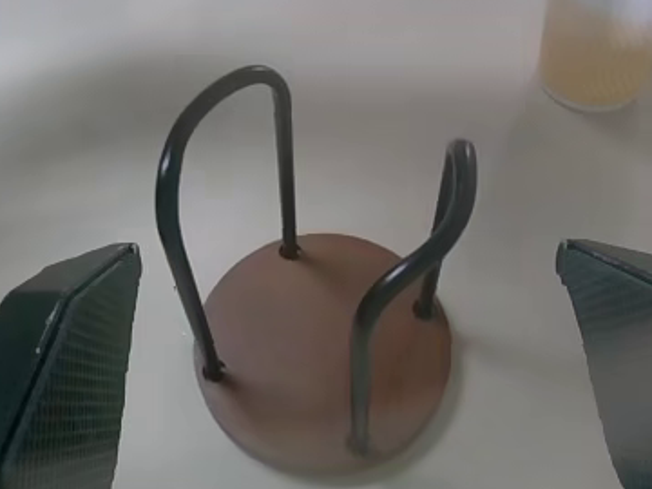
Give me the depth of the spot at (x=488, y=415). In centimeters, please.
about 27.9 cm
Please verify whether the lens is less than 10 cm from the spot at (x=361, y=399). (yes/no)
no
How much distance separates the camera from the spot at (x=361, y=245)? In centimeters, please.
about 31.2 cm
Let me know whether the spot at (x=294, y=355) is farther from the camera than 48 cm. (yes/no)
no
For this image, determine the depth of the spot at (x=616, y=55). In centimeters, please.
about 33.3 cm
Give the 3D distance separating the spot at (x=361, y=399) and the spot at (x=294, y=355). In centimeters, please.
about 5.9 cm
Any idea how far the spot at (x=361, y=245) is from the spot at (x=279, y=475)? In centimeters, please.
about 10.1 cm
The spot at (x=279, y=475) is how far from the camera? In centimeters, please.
about 26.7 cm
